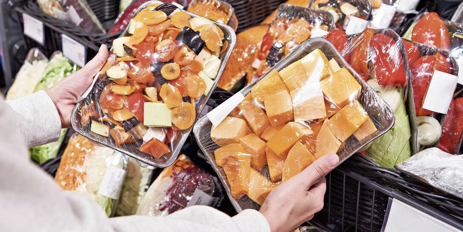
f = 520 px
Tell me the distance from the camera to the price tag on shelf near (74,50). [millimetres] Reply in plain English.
1149 millimetres or so.

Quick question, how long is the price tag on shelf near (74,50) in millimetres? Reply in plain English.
Best guess, 85 millimetres.

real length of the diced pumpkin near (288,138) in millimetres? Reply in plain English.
58 millimetres.

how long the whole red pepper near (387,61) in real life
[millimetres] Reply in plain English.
It's about 82 millimetres long.

